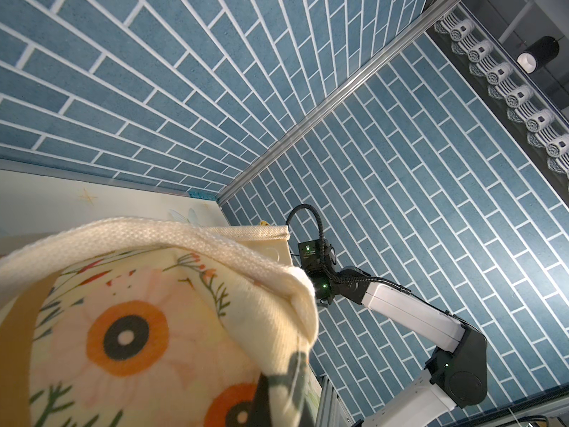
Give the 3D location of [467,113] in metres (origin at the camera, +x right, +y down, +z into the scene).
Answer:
(0.529, -0.267, 0.724)

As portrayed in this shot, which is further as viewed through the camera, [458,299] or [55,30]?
[458,299]

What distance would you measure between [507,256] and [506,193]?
167 millimetres

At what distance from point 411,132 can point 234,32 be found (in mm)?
588

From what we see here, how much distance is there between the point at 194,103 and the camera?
1.620 feet

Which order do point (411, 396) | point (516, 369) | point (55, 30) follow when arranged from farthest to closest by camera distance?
point (516, 369), point (411, 396), point (55, 30)

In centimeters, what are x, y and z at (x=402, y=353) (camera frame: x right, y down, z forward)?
(37.7, 41.9, 74.7)

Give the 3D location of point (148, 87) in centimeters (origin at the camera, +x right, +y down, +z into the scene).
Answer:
(-22.9, -19.6, 40.7)

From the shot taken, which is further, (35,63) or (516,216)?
(516,216)

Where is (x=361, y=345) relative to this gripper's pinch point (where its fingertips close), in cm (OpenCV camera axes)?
(25.8, 35.8, 68.6)

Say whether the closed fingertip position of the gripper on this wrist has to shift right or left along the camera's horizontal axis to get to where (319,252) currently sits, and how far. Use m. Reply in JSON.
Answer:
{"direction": "right", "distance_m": 0.075}

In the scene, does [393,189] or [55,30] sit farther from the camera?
[393,189]

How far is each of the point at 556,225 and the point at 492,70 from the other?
1.412 feet

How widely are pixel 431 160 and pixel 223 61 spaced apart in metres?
0.639

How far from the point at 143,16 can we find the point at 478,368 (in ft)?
2.359

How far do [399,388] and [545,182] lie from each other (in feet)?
2.277

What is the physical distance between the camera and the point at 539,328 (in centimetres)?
66.5

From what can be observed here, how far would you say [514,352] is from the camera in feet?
2.219

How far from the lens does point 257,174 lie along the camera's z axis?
88.0 cm

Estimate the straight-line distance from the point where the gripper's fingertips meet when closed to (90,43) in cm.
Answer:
41.8

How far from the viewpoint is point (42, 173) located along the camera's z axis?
0.387 meters

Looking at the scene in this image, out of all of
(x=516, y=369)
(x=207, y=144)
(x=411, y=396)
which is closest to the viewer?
(x=411, y=396)

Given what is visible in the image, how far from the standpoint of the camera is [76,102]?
1.167ft

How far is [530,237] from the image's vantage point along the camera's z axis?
67.8 cm

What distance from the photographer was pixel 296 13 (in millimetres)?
465

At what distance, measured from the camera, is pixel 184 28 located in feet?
1.204

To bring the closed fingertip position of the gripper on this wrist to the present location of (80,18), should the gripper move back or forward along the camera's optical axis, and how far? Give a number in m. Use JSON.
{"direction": "forward", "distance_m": 0.194}
